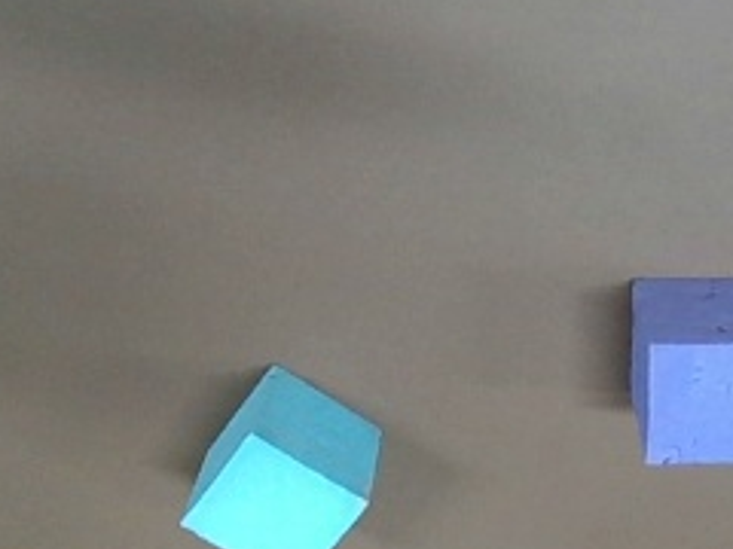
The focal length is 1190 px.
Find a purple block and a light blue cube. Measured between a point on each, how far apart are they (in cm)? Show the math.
Purple block: at (716, 352), depth ≈ 48.4 cm
Light blue cube: at (282, 489), depth ≈ 50.6 cm
Difference in the image plane ≈ 19.2 cm
Depth difference = 50.6 − 48.4 = 2.2 cm
Total distance = √(difference in the image plane² + depth difference²) = √(19.2² + 2.2²) = 19.3 cm
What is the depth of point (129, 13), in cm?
49.2
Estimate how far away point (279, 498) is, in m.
0.507
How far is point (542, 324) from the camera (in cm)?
54.3
